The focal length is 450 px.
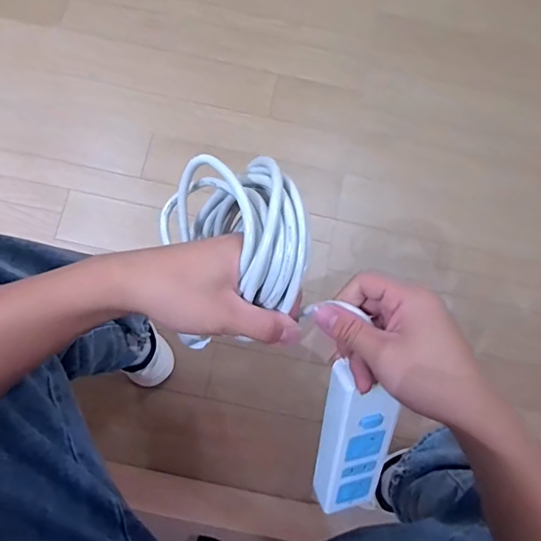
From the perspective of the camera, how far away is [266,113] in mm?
1017

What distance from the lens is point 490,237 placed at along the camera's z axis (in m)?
1.052

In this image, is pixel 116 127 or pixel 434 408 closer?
pixel 434 408

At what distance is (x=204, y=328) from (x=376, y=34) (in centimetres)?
103.9

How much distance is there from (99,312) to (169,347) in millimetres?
578

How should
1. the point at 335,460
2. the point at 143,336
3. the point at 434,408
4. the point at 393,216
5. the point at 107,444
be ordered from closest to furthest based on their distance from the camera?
the point at 434,408, the point at 335,460, the point at 143,336, the point at 107,444, the point at 393,216

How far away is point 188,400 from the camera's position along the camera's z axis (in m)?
0.876

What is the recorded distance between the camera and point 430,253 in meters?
0.919

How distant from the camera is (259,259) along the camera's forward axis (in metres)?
0.307

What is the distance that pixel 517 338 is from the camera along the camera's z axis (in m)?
0.941

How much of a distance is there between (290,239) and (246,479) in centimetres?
68.9

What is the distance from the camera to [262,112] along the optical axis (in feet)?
3.334

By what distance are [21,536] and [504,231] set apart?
3.436ft

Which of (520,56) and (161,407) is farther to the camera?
(520,56)

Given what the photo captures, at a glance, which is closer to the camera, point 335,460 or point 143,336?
point 335,460

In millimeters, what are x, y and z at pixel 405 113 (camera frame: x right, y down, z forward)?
(336, -393, 1129)

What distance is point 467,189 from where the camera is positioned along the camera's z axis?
1086 mm

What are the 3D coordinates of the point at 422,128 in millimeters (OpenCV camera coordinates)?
(379, -353, 1126)

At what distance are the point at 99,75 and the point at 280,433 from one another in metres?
0.863

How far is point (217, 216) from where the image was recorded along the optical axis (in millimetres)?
390

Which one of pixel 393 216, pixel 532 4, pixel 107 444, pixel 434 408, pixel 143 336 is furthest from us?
pixel 532 4

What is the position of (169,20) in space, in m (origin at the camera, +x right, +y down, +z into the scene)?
(-0.237, -0.590, 1.067)

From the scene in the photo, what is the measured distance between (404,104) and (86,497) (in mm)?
1065
